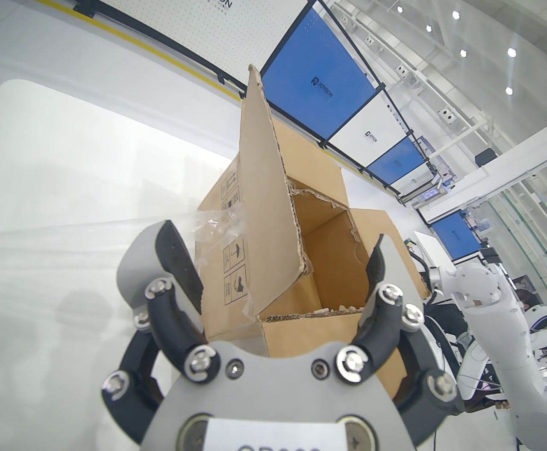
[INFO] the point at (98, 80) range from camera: 116 centimetres
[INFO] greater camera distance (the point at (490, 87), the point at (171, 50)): the point at (490, 87)
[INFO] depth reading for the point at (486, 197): 515 centimetres
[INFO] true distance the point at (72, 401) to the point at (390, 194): 570 centimetres
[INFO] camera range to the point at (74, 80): 106 centimetres
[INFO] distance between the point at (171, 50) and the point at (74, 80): 113 centimetres
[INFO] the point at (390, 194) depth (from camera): 497 centimetres
